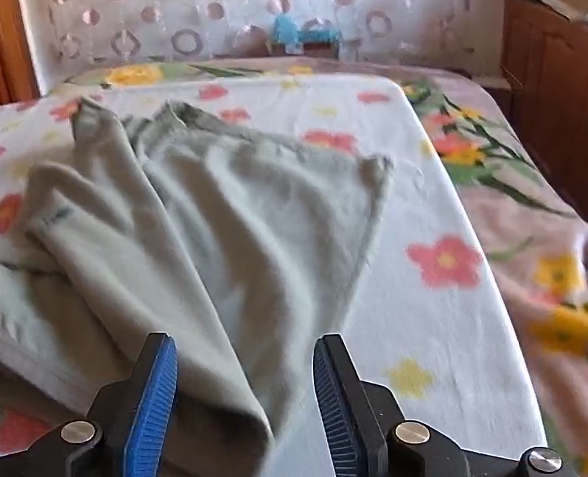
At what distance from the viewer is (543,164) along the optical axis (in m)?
1.833

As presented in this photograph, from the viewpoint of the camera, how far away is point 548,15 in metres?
1.584

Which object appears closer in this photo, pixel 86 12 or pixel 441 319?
pixel 441 319

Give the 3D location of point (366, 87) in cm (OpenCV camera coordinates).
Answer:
(9.4, -19.0, 55.5)

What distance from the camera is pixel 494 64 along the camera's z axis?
84.76 inches

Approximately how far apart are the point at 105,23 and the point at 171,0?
39.9 cm

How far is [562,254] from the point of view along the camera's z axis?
0.687 metres

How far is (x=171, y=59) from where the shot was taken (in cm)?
225.8

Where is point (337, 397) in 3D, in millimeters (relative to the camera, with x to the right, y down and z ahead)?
(11, 36, 101)

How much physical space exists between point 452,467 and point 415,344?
167mm

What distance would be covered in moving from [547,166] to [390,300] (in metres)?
1.903

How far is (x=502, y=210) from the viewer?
2.658 feet

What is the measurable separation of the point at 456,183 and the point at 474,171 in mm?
78

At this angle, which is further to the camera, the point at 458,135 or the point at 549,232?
the point at 458,135

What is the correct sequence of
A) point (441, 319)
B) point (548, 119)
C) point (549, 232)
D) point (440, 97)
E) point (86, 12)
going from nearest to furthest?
1. point (441, 319)
2. point (549, 232)
3. point (440, 97)
4. point (548, 119)
5. point (86, 12)

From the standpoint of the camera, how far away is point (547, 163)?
1.800 metres

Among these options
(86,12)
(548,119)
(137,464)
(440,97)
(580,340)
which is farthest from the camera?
(86,12)

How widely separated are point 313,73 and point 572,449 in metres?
1.338

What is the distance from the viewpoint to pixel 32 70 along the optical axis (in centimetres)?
218.6

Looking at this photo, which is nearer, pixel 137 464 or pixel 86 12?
pixel 137 464

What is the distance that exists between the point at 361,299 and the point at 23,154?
16.57 inches

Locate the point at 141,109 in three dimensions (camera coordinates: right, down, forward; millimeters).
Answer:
(-185, -160, 530)

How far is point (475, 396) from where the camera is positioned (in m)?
0.209
